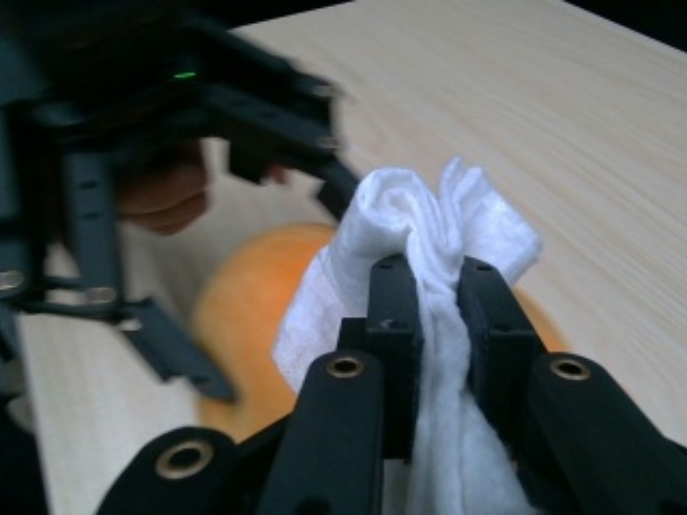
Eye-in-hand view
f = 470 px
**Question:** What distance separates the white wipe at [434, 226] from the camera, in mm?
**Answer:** Approx. 97 mm.

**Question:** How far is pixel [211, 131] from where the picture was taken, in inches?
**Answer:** Approx. 6.7 in.

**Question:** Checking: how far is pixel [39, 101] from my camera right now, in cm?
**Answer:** Approx. 14.1 cm.

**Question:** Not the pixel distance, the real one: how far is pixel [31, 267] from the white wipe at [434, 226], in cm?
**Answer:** Approx. 10.9 cm.

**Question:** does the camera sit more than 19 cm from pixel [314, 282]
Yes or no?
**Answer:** No.

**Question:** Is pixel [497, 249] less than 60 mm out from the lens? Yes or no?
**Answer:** No.

